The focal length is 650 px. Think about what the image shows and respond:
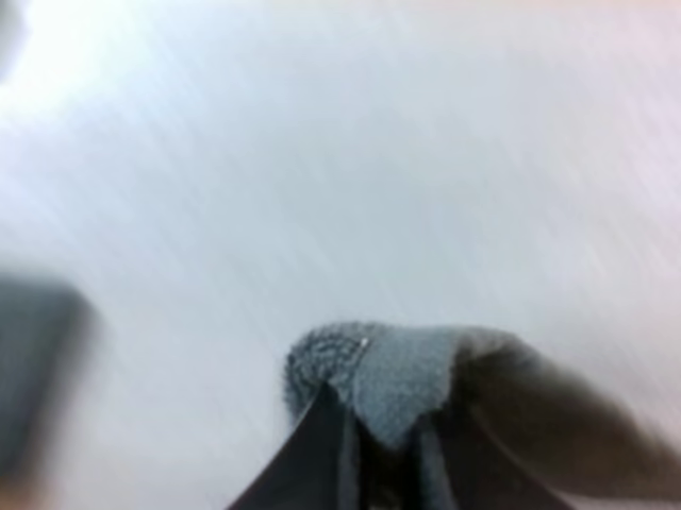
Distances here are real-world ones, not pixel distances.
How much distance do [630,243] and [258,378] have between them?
10.10 inches

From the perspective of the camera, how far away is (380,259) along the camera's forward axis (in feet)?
1.480

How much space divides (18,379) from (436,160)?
33.1 cm

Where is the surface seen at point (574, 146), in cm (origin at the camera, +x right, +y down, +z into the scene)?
(15.4, -8.1, 44.5)

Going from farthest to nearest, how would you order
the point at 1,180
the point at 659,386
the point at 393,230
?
the point at 1,180 > the point at 393,230 > the point at 659,386

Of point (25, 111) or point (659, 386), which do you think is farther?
point (25, 111)

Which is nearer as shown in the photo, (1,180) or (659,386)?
(659,386)

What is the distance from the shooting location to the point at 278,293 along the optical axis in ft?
1.514

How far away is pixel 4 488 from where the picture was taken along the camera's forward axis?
1.488 feet

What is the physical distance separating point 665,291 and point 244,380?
10.75 inches

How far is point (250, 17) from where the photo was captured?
572mm

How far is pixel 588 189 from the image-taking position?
1.412ft

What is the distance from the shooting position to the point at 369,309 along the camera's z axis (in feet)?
1.438

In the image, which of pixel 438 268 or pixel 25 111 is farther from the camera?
pixel 25 111

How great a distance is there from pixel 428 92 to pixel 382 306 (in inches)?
6.82

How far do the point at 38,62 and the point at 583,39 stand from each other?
19.21 inches

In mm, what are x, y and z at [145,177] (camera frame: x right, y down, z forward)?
(-166, -72, 534)

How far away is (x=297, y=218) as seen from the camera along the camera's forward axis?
18.99 inches

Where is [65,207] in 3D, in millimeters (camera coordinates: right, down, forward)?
(-235, -48, 544)

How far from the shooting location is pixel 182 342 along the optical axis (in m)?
0.466

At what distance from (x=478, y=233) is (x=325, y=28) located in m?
0.233

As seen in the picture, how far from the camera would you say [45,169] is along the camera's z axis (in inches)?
22.30

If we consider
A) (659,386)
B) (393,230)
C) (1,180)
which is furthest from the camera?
(1,180)
